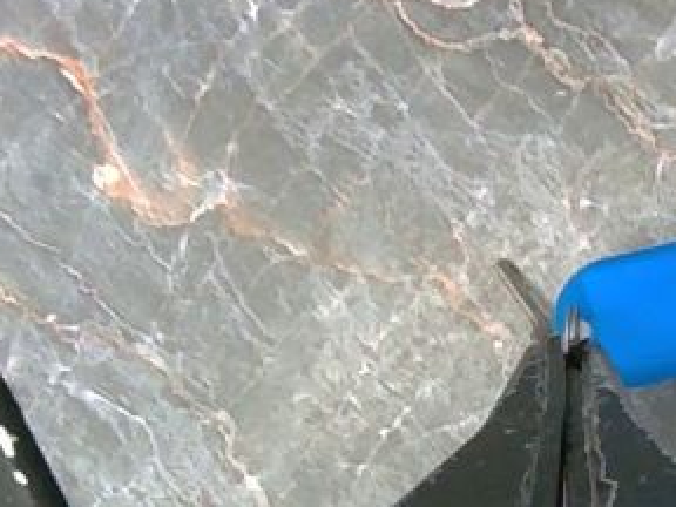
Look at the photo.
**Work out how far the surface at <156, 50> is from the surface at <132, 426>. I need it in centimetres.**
7.8 centimetres

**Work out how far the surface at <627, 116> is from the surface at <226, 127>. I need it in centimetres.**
8.3 centimetres

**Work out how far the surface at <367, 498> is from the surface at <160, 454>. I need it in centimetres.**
4.6 centimetres

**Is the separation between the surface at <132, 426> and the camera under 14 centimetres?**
no

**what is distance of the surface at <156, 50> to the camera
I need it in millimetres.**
227 millimetres

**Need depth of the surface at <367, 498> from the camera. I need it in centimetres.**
19.0 centimetres

